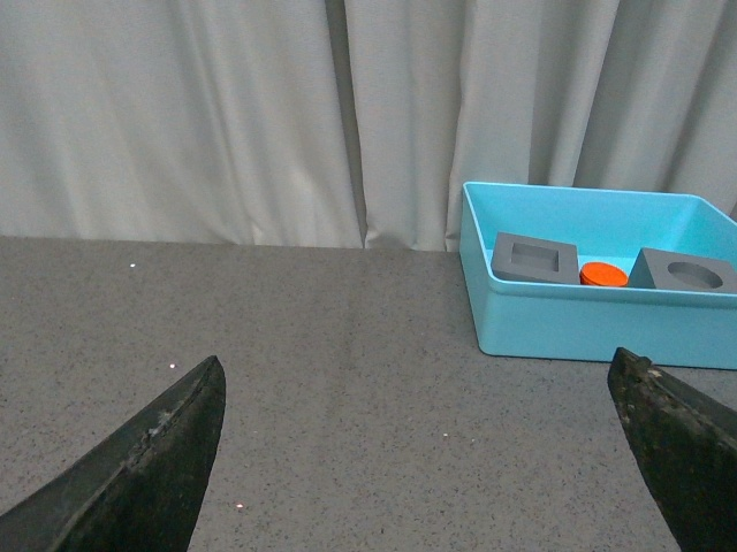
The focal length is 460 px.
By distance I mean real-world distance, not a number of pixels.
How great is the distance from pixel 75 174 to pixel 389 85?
1.433 feet

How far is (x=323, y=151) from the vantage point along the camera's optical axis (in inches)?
23.13

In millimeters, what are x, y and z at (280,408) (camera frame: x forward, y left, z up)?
(425, 81, -116)

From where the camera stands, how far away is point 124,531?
0.215 ft

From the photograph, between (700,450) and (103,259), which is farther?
(103,259)

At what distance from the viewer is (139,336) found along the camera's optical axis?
1.640 feet

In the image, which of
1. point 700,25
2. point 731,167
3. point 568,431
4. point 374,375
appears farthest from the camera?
point 731,167

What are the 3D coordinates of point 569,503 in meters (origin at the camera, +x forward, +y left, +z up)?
(0.356, -0.157, -0.172)

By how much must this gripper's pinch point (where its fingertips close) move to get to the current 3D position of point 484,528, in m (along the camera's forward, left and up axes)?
(0.236, -0.076, -0.163)

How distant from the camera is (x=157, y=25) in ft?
1.702

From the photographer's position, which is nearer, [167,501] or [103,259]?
[167,501]

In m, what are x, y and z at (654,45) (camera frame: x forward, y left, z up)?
(0.530, -0.334, 0.277)

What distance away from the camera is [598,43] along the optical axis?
0.514m

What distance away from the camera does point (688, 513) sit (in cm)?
7.9

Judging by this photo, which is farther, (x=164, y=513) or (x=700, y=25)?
(x=700, y=25)

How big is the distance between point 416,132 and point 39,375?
0.497 meters

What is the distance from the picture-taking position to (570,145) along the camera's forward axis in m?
0.583

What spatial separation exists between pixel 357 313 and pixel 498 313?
0.170 metres

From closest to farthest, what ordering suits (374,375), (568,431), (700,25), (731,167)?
(568,431), (374,375), (700,25), (731,167)

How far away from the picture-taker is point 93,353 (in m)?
0.475

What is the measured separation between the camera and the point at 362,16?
0.493m

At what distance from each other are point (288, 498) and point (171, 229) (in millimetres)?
452

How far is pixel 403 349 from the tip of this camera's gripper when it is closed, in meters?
0.399

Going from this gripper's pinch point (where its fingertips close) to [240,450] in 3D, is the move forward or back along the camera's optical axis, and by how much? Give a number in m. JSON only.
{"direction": "forward", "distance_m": 0.284}

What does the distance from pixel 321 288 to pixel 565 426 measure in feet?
1.047

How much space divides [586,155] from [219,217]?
51.4cm

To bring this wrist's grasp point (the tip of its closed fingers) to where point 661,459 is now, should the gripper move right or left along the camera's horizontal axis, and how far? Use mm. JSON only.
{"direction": "right", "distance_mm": 44}
